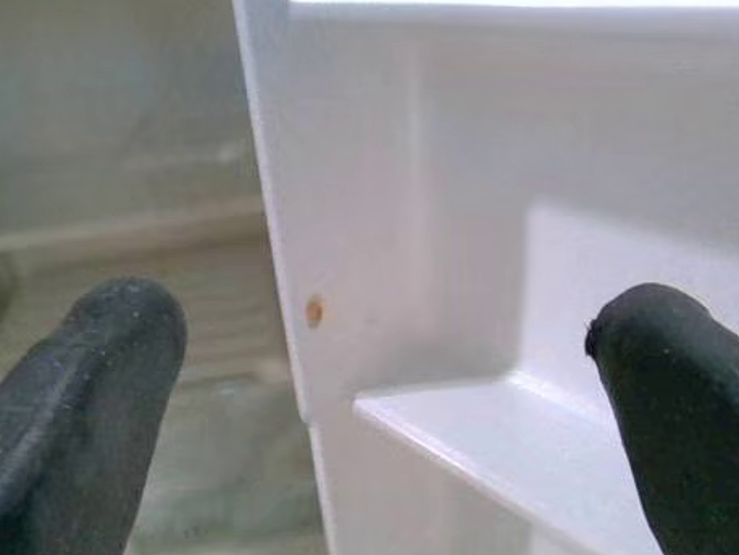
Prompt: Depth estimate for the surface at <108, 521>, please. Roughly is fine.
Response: 3 inches.

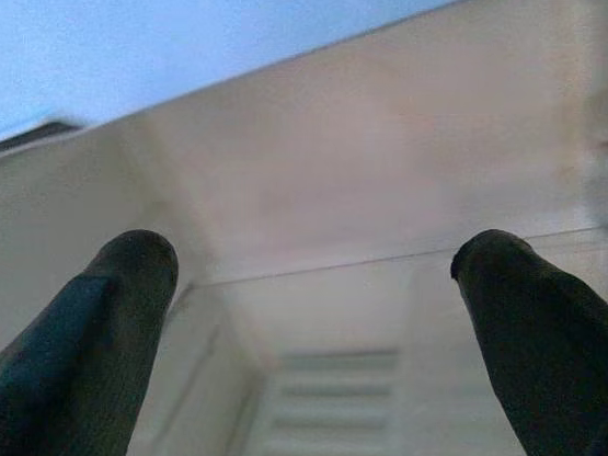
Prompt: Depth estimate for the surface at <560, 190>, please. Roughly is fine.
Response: 12 inches.

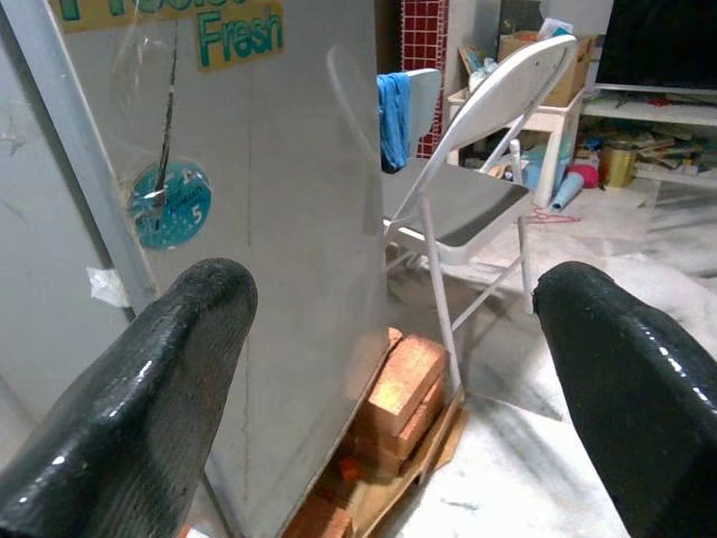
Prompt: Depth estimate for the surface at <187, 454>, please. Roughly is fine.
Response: 3 inches.

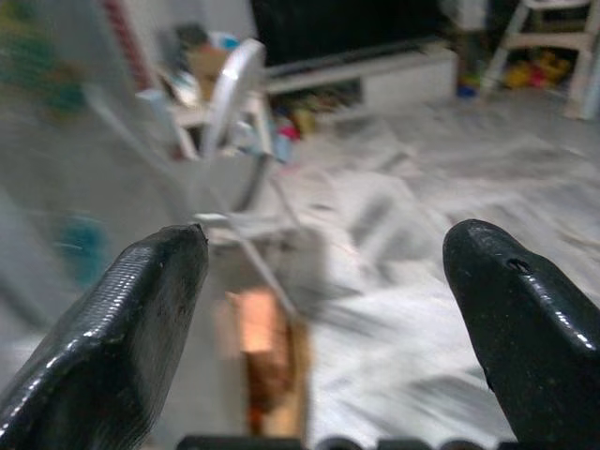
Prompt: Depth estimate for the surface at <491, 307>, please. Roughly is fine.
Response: 3 inches.

